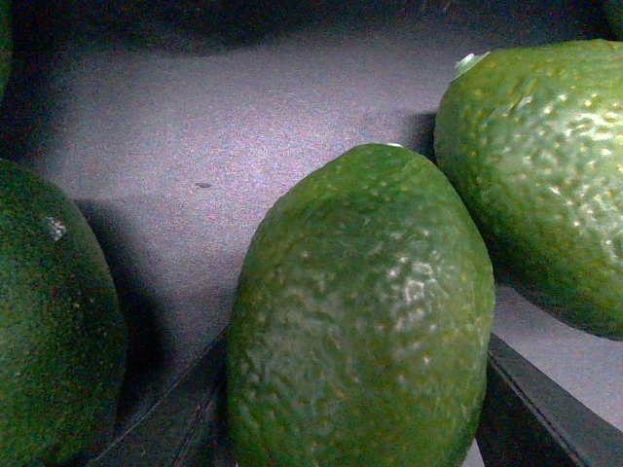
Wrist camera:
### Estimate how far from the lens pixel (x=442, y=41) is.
116 millimeters

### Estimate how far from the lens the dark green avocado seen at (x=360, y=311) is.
61 millimeters

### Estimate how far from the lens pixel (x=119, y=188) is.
110 millimeters

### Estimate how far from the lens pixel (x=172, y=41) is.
111 millimeters

